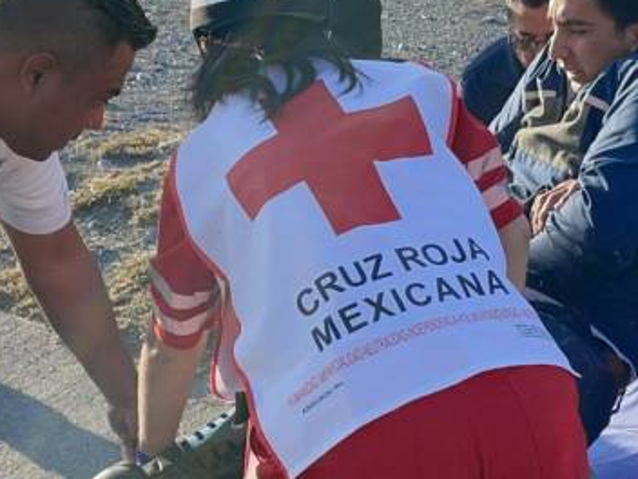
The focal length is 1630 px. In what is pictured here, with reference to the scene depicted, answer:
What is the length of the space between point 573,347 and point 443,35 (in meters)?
6.20

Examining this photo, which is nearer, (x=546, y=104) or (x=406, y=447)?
(x=406, y=447)

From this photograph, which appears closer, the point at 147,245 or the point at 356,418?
the point at 356,418

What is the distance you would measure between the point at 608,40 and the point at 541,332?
97 cm

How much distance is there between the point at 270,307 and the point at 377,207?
0.22 m

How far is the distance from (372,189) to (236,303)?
0.93 ft

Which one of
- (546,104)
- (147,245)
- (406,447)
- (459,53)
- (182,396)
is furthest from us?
(459,53)

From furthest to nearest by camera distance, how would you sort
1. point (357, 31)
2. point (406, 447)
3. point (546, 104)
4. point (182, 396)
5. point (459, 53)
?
point (459, 53)
point (357, 31)
point (546, 104)
point (182, 396)
point (406, 447)

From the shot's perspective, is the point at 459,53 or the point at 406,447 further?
the point at 459,53

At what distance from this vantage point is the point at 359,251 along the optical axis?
2431 mm

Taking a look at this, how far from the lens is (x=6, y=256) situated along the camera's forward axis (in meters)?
6.42

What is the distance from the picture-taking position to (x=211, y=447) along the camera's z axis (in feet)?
10.8

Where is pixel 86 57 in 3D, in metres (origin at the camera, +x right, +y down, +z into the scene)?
(-0.37, -0.29, 2.66)

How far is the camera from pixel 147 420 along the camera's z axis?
308 centimetres

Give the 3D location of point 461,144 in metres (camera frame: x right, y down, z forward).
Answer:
(0.24, -0.16, 2.78)

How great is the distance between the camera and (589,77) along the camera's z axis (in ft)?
11.1

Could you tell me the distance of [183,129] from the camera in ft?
25.4

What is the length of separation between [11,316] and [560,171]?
290 centimetres

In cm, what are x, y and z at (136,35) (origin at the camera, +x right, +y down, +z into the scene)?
(-30, -34, 273)

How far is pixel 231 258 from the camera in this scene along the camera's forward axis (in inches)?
101

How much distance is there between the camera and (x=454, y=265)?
2.47 m

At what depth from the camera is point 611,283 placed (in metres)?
3.36

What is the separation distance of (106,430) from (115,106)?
3604 millimetres
